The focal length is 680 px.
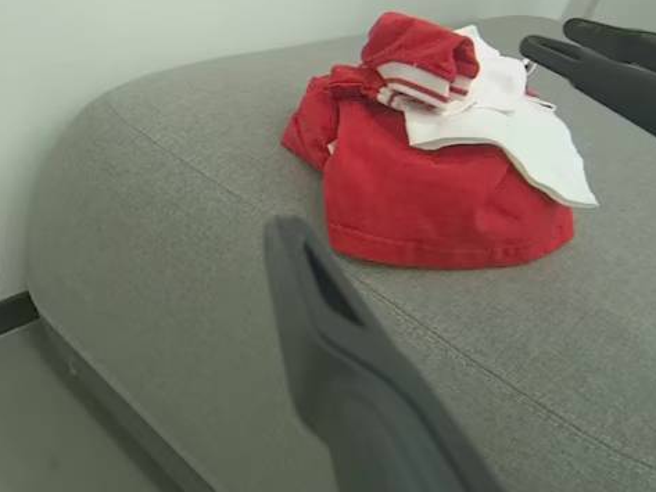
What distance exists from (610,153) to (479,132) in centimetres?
31.7

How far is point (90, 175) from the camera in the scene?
525mm

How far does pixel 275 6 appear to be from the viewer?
2.613 feet

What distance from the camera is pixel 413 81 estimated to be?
0.449 m

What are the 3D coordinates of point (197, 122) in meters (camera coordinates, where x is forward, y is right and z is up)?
(0.525, -0.099, 0.098)

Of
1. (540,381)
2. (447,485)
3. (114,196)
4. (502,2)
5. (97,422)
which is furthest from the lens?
(502,2)

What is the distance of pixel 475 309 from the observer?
1.483 ft

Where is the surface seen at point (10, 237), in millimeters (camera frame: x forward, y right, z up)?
(629, -313, 7)

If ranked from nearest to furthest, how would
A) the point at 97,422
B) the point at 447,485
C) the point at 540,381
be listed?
the point at 447,485
the point at 540,381
the point at 97,422

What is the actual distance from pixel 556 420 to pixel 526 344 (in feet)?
0.148

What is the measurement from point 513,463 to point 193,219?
24.9cm

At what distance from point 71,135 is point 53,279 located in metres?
0.136

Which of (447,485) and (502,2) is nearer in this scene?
(447,485)

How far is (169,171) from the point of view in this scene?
1.637 ft

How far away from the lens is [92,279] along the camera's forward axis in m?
0.547

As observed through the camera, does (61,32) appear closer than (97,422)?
Yes

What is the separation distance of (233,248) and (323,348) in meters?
0.389

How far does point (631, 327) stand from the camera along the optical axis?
1.554ft

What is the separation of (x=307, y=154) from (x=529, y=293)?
17.0 centimetres

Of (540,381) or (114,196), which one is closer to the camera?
(540,381)

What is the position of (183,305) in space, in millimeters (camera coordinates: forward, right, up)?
(499, -105, -45)

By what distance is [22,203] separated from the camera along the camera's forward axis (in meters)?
0.626

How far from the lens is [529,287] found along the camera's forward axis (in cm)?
47.3
